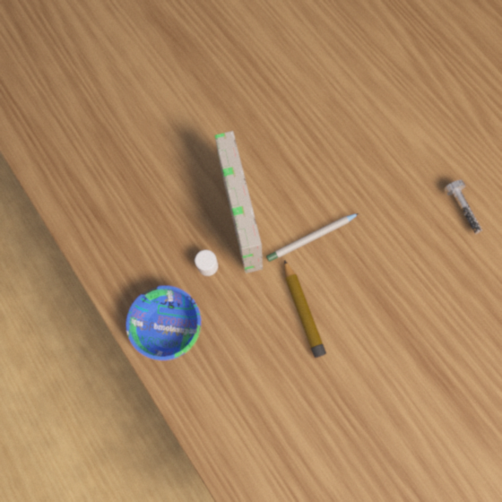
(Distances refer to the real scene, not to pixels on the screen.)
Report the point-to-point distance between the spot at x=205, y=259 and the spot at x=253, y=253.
87 millimetres
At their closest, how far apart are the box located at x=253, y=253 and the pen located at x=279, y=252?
9 millimetres
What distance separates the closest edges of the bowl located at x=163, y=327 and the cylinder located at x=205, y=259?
40 millimetres
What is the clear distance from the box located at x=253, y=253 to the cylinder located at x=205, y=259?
36 millimetres
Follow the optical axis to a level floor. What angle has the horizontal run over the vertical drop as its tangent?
17 deg
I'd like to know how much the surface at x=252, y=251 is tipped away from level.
89 deg
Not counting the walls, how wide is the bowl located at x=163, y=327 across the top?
90 millimetres
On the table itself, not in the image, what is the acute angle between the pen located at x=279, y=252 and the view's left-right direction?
27 deg
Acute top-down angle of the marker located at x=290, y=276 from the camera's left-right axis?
71 deg
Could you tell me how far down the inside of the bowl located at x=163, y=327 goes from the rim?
36 millimetres
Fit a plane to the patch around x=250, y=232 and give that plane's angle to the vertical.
90 deg
